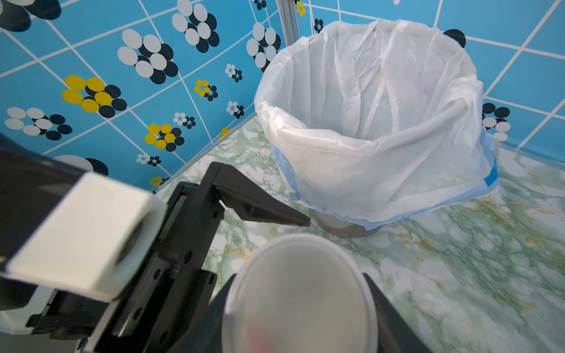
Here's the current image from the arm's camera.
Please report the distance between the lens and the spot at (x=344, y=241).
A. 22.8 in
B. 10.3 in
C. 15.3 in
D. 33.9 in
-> C. 15.3 in
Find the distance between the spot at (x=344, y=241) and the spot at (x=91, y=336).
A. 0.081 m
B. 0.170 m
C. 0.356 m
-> C. 0.356 m
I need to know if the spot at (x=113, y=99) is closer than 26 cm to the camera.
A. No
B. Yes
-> A. No
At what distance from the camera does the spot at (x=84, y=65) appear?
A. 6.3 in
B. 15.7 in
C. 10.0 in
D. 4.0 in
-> B. 15.7 in
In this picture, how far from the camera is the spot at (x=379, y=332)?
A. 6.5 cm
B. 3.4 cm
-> A. 6.5 cm
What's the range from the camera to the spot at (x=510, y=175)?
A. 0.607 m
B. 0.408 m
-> B. 0.408 m
